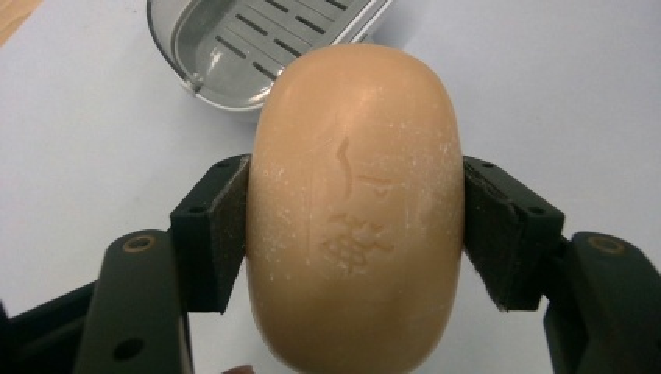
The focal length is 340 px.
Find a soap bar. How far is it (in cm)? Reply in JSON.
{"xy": [354, 223], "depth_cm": 8.0}
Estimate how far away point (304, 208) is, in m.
0.082
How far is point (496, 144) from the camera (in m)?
0.196
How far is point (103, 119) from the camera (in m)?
0.210
